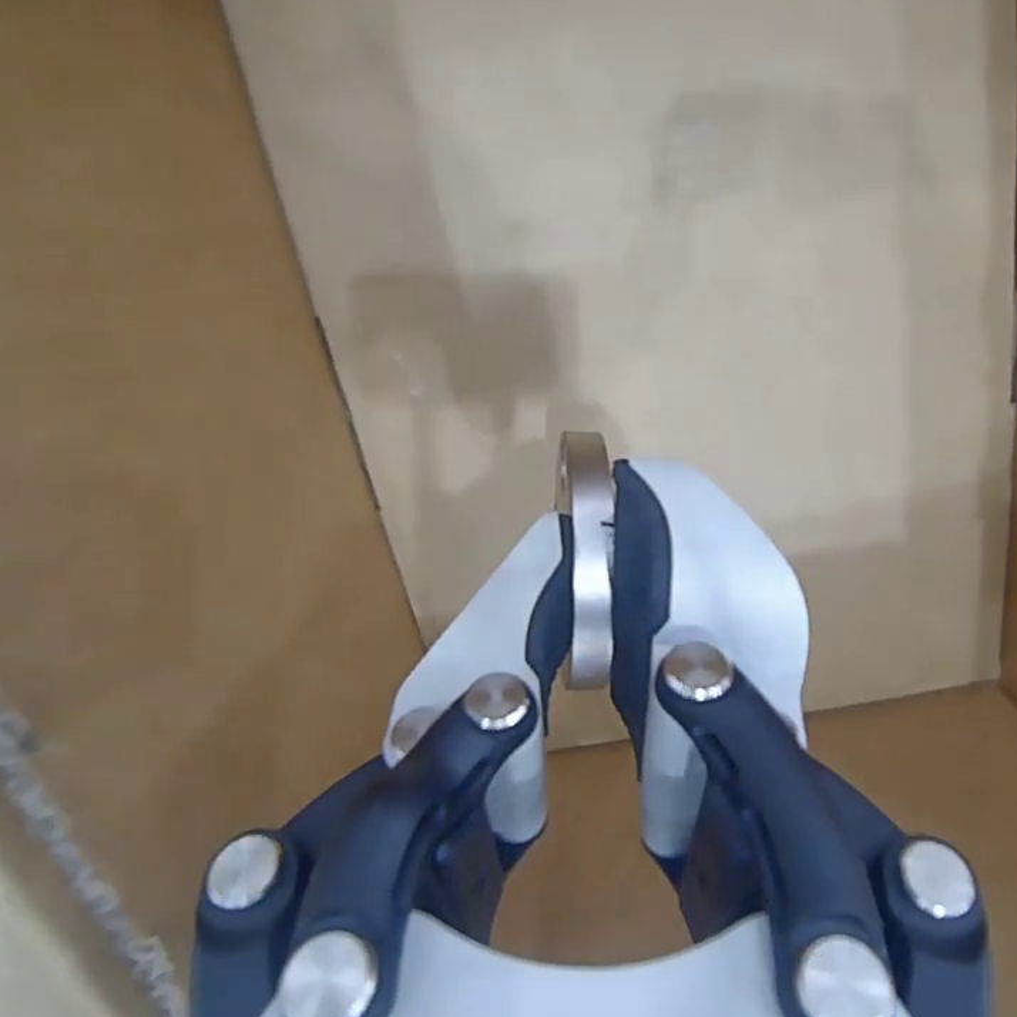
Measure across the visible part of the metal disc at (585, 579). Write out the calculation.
True size ≈ 4.6 cm
Opposite edges: (585, 433), (585, 688)
Size in pixels = 688 - 433 = 255 px
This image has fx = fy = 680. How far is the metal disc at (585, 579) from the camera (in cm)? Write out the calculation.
Distance = focal length · true size / size in pixels = 680 · 4.6 / 255 = 12.3 cm
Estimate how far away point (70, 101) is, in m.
0.119
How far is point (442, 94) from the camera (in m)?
0.186
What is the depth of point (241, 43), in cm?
18.0
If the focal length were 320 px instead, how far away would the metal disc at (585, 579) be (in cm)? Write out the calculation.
Distance = focal length · true size / size in pixels = 320 · 4.6 / 255 = 5.8 cm
